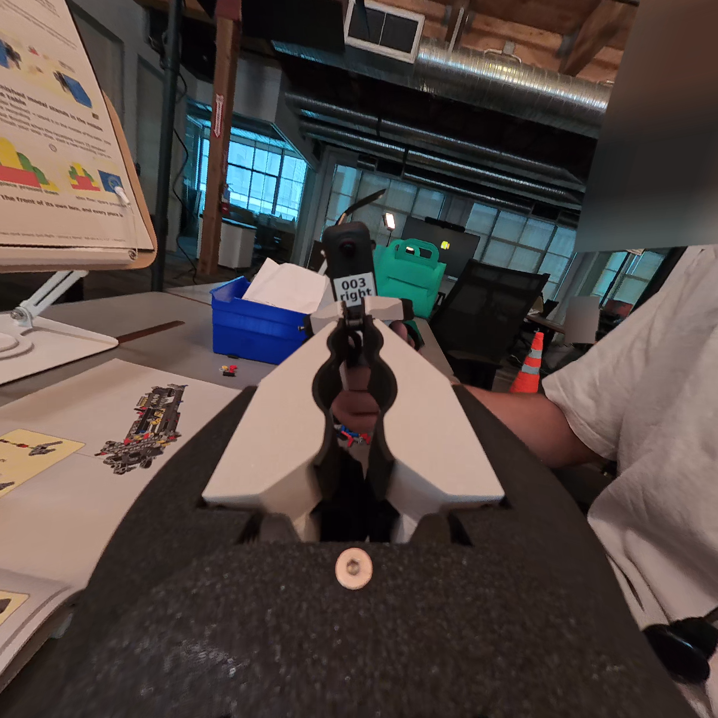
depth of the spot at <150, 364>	41 centimeters
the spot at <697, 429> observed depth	24 centimeters
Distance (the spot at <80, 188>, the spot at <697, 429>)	65 centimeters
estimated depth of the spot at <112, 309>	56 centimeters
